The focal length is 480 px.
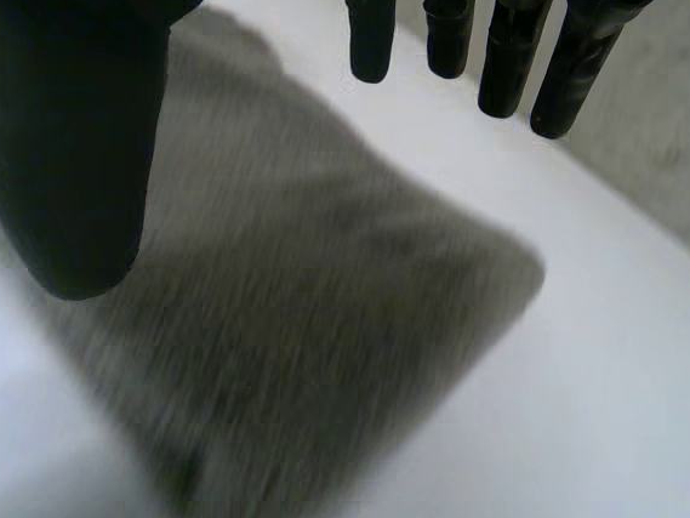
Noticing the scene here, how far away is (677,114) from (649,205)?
11.3cm

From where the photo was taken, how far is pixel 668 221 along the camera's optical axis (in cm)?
58.8

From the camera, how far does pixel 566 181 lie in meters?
0.56

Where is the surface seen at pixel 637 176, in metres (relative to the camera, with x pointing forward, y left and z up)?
(0.601, -0.376, 0.106)

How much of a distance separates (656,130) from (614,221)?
0.471 feet

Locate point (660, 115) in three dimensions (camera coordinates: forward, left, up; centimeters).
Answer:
(57.0, -38.7, 17.6)

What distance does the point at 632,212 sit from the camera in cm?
58.7

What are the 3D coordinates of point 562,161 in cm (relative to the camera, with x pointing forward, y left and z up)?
(60.1, -27.8, 12.4)

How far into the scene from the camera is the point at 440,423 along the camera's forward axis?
304 mm

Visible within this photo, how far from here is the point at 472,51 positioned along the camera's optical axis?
2.282ft

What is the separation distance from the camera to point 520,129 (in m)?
0.61

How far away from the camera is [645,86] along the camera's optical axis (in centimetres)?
57.3

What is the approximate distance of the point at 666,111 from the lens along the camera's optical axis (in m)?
0.56

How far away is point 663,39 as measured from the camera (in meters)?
0.55

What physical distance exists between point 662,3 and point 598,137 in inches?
6.51

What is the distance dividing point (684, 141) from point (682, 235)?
0.12 meters
